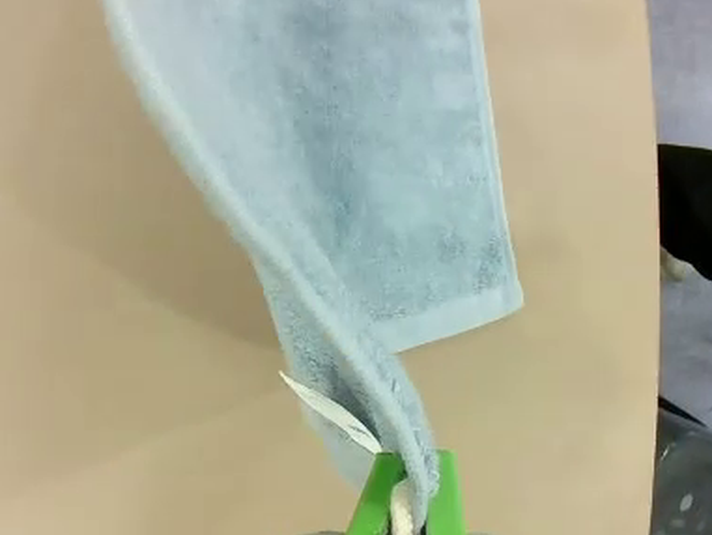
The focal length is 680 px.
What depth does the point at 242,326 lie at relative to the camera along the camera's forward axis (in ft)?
1.095

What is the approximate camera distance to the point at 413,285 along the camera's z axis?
0.356 metres

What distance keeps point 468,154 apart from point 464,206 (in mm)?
28

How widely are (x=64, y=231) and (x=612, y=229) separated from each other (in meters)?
0.309

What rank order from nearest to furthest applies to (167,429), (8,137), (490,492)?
(8,137)
(167,429)
(490,492)

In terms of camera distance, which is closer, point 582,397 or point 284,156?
point 284,156

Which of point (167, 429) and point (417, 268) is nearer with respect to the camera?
point (167, 429)

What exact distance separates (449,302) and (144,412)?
0.171 meters

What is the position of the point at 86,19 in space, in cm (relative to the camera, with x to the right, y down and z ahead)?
(-12.8, -11.9, 29.1)

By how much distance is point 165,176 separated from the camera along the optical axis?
1.027 ft

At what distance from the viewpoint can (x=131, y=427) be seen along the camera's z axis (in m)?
0.323

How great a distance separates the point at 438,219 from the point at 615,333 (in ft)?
0.482

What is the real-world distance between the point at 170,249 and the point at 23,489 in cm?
14.7

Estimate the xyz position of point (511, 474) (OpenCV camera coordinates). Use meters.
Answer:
(0.095, 0.127, 0.396)

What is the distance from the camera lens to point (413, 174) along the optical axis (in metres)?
0.348

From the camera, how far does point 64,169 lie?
298 millimetres

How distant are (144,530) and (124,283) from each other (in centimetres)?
13.3

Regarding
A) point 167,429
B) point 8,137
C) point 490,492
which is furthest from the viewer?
point 490,492

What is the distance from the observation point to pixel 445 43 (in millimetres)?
343

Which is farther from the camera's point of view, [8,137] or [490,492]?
[490,492]

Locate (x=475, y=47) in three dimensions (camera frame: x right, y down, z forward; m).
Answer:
(0.063, -0.119, 0.348)

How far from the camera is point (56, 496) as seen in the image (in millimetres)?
314

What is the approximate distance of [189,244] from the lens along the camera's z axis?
1.053 feet
